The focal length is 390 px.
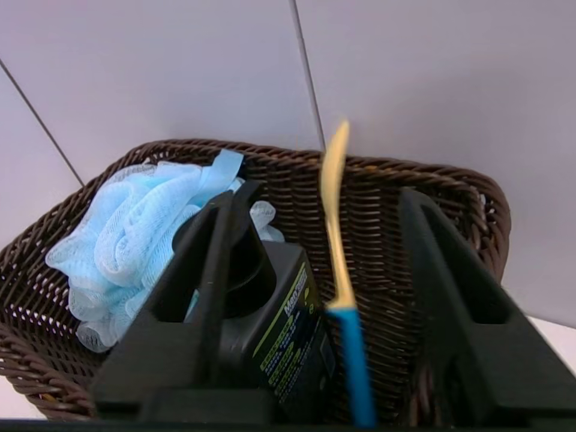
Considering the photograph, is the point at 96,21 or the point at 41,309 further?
the point at 96,21

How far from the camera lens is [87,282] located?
0.215 m

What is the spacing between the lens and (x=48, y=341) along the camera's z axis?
0.829 feet

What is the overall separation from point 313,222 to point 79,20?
26.7cm

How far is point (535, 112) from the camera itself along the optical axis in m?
0.191

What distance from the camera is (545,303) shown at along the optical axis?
0.823 feet

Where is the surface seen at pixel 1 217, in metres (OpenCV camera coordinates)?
(-0.347, 0.002, 0.464)

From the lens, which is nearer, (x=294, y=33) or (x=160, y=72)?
(x=294, y=33)

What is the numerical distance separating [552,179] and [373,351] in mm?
152

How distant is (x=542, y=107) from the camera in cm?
18.8

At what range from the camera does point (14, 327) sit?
24.4 centimetres

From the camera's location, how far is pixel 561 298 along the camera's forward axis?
242 millimetres

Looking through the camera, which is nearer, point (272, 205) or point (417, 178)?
point (417, 178)

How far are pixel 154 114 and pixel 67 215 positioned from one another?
4.79 inches

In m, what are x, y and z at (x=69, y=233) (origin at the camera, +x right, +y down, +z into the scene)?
(-0.172, 0.013, 0.304)

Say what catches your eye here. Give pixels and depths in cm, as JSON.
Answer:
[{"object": "dark brown wicker basket", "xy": [422, 179], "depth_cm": 23.3}]

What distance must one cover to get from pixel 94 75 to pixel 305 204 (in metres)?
0.248

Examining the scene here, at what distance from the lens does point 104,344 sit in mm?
244
